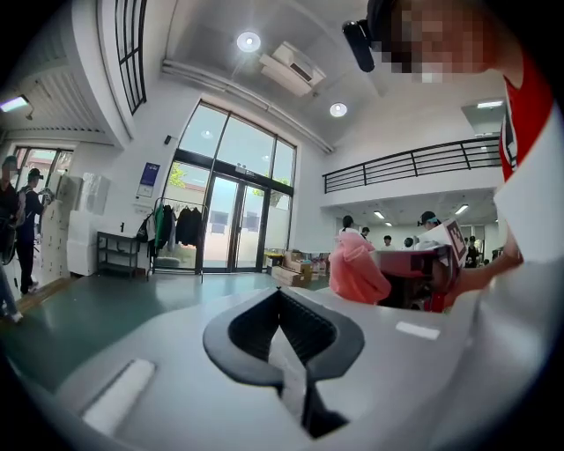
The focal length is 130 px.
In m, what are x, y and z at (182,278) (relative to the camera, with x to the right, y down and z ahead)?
(-1.838, 1.112, 2.148)

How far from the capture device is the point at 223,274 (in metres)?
2.886

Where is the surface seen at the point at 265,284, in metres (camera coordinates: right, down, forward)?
(-0.260, 1.359, 2.727)

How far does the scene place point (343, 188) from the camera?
4.206 meters

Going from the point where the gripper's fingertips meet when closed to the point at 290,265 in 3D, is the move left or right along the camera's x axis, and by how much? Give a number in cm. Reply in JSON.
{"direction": "right", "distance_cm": 31.9}

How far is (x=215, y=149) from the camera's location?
2.925 m

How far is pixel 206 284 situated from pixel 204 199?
179.9 cm

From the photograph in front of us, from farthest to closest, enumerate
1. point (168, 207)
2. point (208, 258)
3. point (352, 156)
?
1. point (352, 156)
2. point (208, 258)
3. point (168, 207)

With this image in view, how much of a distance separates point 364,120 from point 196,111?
542.4 centimetres

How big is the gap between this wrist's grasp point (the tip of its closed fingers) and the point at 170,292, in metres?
2.404

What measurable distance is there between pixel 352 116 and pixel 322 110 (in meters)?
1.213

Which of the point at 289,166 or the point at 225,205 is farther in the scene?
the point at 289,166

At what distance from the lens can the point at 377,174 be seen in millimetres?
3364

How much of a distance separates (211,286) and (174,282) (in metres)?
0.689

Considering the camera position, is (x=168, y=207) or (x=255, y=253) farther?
(x=255, y=253)

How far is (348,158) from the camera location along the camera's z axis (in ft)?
13.634

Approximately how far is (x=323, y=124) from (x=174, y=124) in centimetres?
521.4

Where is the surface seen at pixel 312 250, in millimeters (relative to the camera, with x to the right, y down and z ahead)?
(1171, 977, 4349)

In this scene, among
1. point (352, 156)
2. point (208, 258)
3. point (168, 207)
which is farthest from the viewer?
point (352, 156)

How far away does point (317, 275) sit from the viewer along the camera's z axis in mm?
3356

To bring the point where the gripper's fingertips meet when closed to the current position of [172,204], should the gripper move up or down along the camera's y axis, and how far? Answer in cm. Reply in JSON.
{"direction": "up", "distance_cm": 38.7}

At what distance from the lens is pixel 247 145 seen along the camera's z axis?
347.0cm

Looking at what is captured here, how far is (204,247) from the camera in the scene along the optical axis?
2765mm

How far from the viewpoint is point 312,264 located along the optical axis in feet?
11.027

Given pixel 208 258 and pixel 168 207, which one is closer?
pixel 168 207

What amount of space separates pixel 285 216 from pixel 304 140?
2.949m

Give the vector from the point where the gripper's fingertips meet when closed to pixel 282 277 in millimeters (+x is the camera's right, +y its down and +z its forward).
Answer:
(106, 1294, 2926)
